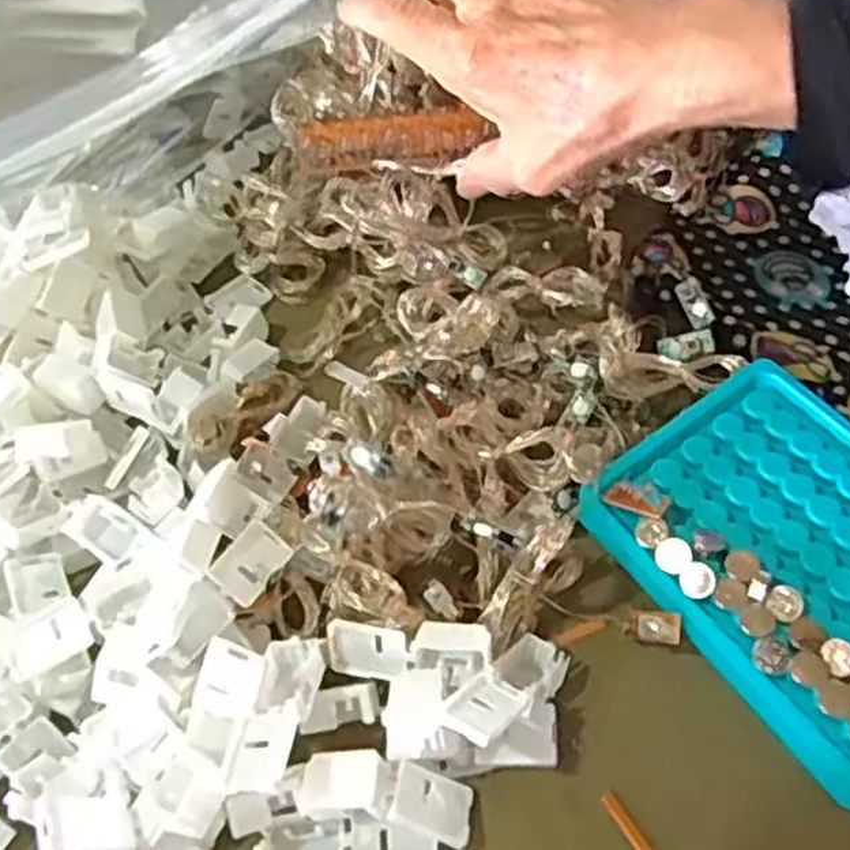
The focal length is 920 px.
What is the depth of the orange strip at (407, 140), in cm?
42.7
